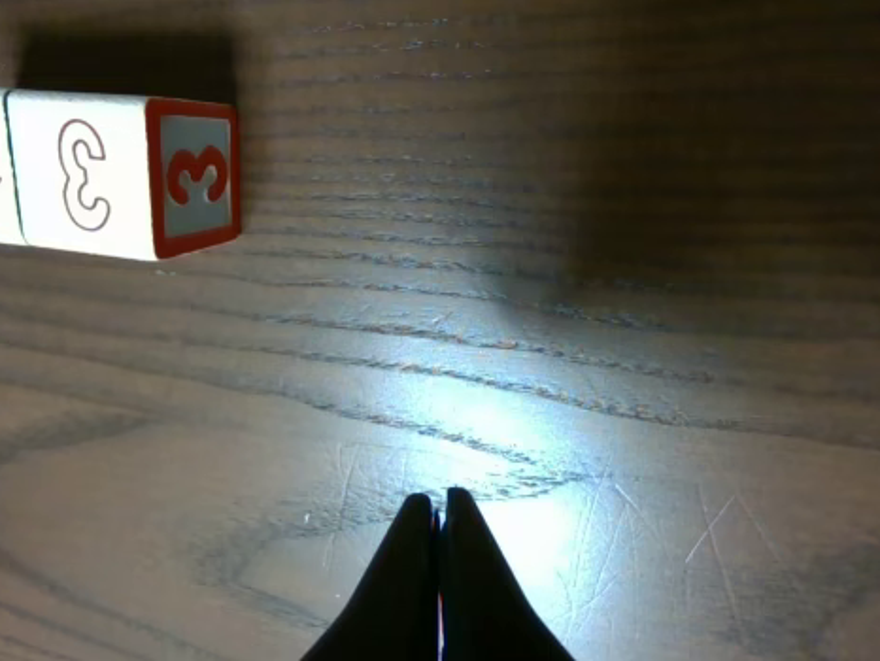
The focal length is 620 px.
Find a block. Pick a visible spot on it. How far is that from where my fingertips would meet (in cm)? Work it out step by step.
Where the fingertips would meet: at (425, 543), depth ≈ 9.5 cm
Block: at (123, 159), depth ≈ 10.7 cm
Forward = object depth − fingertip depth = 10.7 − 9.5 = 1.2 cm
Right of the fingertips ≈ -5.3 cm
Down from the fingertips ≈ -6.3 cm
Distance = √(forward² + right² + down²) = √(1.2² + (-5.3)² + (-6.3)²) = 8.3 cm
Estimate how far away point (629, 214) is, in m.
0.116
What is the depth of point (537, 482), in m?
0.135
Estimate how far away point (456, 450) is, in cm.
13.9
